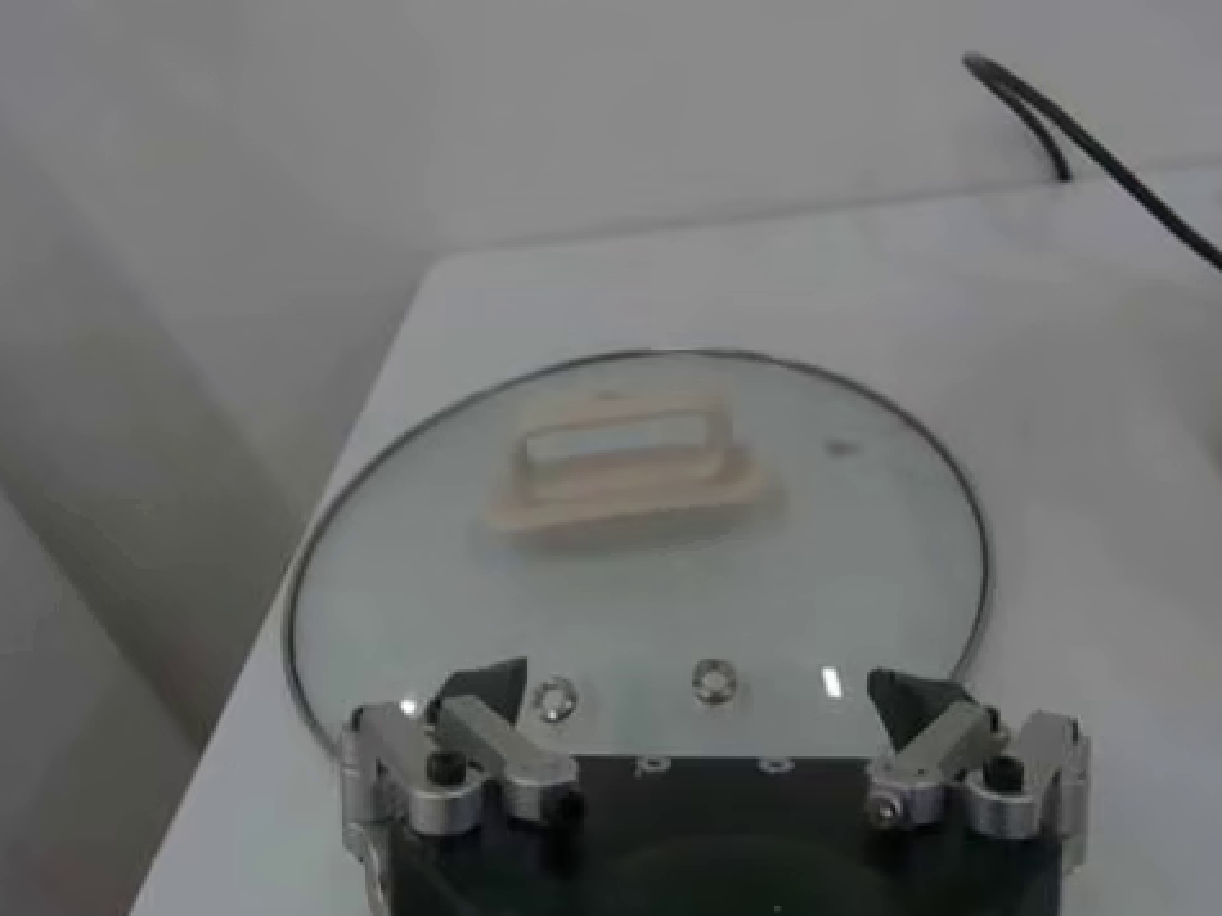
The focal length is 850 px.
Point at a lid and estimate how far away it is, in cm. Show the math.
Location: (683, 523)
Edges: (304, 554), (986, 554)
Apparent size = 986 - 304 = 682 px
Actual size ≈ 28.0 cm
Depth = focal length · actual size / apparent size = 850 · 28.0 / 682 = 34.9 cm
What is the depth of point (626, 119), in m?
0.56
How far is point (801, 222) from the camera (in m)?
0.59
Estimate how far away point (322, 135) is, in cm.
55.4
